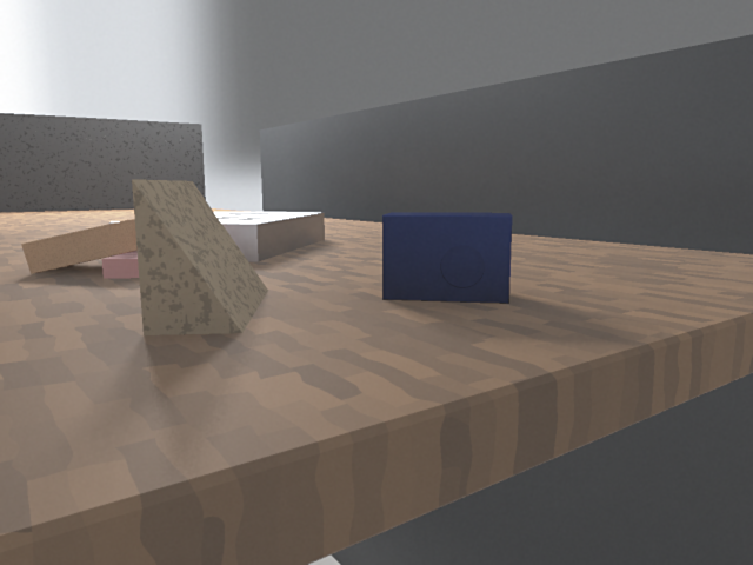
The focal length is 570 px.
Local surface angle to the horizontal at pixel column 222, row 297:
58 degrees
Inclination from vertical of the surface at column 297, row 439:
90 degrees
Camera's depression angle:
10 degrees
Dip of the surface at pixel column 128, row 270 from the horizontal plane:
90 degrees
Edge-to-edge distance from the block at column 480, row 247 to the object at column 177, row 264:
61 mm
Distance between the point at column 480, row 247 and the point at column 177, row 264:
141 mm
